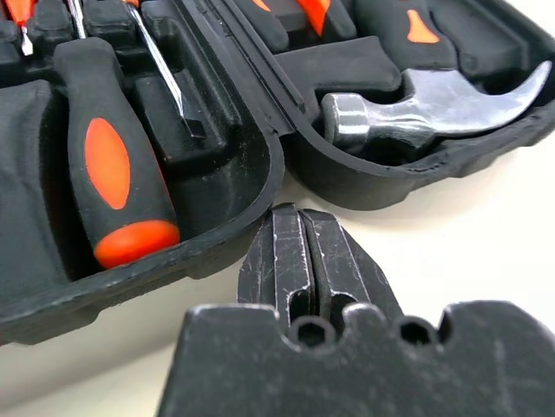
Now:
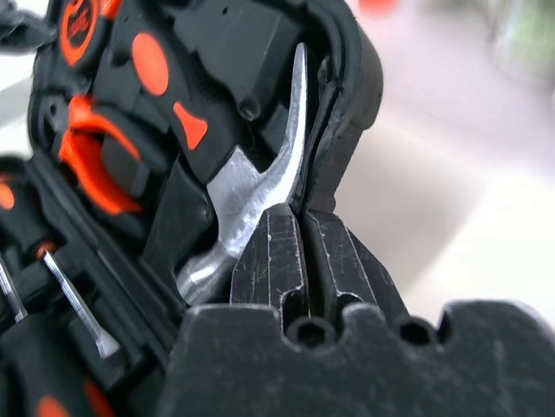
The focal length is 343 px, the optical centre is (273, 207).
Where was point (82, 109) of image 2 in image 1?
out of view
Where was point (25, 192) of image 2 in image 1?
out of view
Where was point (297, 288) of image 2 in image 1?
on the gripper
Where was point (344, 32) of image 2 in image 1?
out of view
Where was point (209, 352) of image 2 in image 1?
on the gripper
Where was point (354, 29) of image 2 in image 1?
out of view
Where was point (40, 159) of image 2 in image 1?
out of view
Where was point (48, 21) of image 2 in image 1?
out of view
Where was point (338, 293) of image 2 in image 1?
on the gripper
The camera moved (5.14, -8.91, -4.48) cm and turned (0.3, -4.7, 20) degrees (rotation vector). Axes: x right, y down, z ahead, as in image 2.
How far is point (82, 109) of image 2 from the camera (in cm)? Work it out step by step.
In image 1: out of view, so can't triangulate
Depth by eye ≈ 17.5 cm
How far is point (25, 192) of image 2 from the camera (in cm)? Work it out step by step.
In image 1: out of view, so can't triangulate
Depth by eye ≈ 19.8 cm
